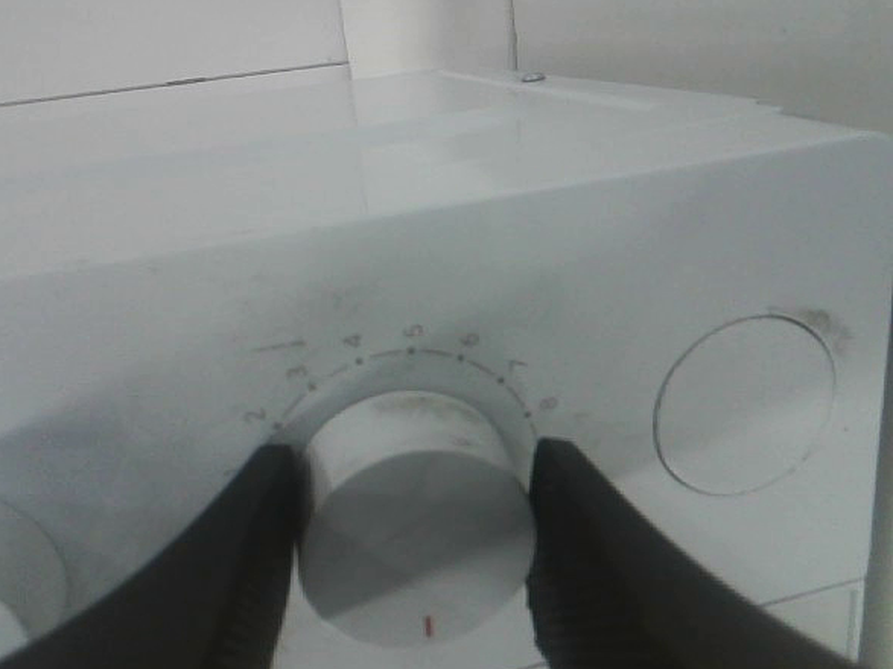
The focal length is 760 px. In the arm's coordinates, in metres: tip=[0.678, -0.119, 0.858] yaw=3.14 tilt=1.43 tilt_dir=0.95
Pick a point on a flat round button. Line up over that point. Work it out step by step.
Flat round button: pixel (741, 403)
Where the gripper would land: (408, 504)
Gap right in the picture: about -0.003 m
Gap up in the picture: about -0.010 m, after correcting for the viewing angle (in raw pixels, the point is above the landing spot)
Picture right, in the arm's axes = (cos(yaw), sin(yaw)) = (cos(3.14), sin(3.14)) = (-1.000, 0.002)
Picture up, in the arm's axes = (-sin(yaw), cos(yaw)) = (-0.002, -1.000)
Move = gap right * picture right + gap up * picture up = -0.003 * (-1.000, 0.002) + (-0.010) * (-0.002, -1.000) = (0.003, 0.010) m
New position = tip + move = (0.678, -0.119) + (0.003, 0.010) = (0.681, -0.109) m
Distance to move = sqrt(0.003^2 + 0.010^2) = 0.010 m
Lined up already (within 0.02 m)? 0.010 < 0.02, so yes
